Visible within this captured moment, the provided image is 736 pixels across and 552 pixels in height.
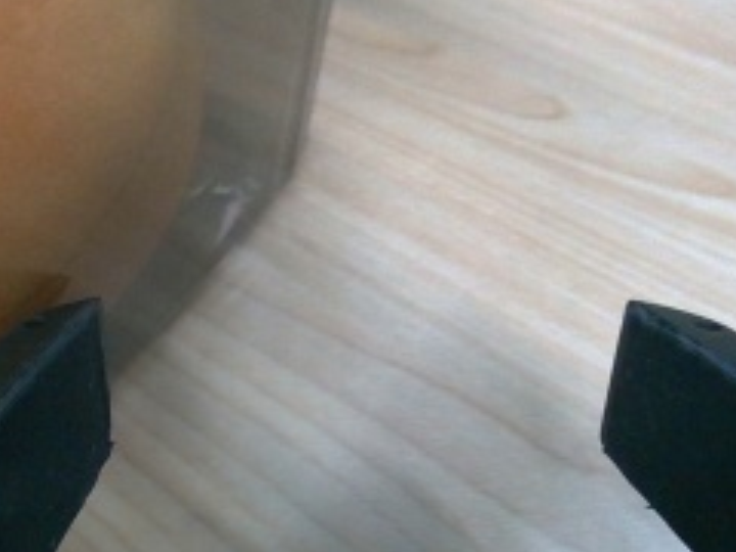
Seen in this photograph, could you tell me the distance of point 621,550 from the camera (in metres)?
0.127

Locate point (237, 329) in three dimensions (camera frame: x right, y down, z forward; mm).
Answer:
(-29, 12, 144)

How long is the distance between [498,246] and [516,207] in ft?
0.047

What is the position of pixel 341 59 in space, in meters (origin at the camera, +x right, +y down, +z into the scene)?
(-0.008, -0.064, 0.200)

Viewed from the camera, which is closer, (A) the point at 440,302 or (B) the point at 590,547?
(B) the point at 590,547

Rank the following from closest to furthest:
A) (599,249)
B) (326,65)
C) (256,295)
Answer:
(256,295), (599,249), (326,65)

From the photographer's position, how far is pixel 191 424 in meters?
0.130

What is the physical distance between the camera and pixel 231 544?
118 mm

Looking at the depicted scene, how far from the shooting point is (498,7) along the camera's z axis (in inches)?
8.78

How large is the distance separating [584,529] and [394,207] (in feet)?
0.275

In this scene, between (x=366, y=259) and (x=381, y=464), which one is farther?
(x=366, y=259)

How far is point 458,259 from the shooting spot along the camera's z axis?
0.162 metres

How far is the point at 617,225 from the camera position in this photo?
17.4 cm

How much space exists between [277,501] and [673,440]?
2.73 inches

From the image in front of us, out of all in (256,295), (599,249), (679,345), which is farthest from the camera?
(599,249)

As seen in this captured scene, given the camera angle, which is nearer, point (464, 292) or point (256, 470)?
point (256, 470)

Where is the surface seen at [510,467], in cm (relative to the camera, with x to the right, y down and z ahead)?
(2.8, 3.8, 13.4)

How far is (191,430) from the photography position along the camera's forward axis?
0.129 m

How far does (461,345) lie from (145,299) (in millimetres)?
70

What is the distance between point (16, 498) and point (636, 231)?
0.503ft

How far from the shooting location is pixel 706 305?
0.163 meters

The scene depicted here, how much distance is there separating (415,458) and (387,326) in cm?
3.0

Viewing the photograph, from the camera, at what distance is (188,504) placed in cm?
12.1
